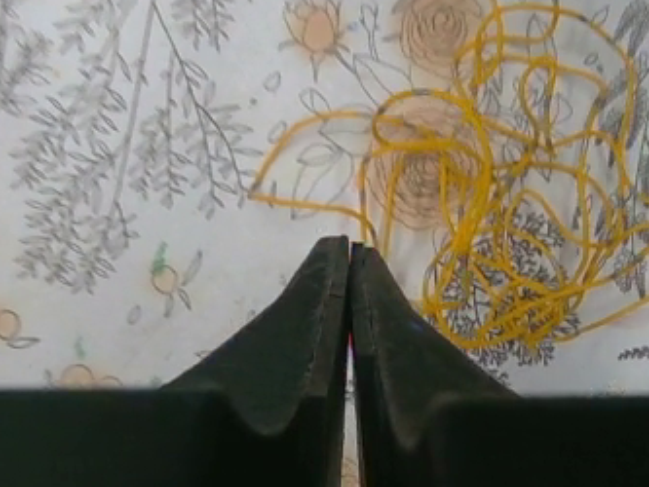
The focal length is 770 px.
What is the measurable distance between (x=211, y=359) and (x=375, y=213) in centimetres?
14.8

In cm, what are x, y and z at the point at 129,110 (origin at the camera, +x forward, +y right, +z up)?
(23.5, -6.0, 4.1)

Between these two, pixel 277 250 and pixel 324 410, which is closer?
pixel 324 410

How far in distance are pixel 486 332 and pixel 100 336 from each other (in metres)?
0.119

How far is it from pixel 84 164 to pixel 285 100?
0.065m

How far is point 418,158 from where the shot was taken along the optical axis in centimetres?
23.1

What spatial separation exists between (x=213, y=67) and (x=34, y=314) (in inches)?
3.73

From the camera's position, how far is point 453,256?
0.234 metres

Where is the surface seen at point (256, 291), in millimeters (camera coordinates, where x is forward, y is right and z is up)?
(239, -21, -14)

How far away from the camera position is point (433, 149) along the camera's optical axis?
0.231 metres

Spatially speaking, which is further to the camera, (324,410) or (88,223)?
(88,223)

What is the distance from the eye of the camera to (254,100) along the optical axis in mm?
232

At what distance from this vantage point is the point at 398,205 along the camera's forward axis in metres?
0.233

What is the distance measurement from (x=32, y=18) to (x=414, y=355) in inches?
7.65

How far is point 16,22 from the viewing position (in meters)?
0.234

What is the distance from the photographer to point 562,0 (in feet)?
0.734

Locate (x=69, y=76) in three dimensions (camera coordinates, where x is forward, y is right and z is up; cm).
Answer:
(23.5, -7.9, 5.2)

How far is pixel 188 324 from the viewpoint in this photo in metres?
0.241

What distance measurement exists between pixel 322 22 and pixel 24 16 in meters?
0.093

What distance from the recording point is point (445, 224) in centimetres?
23.3
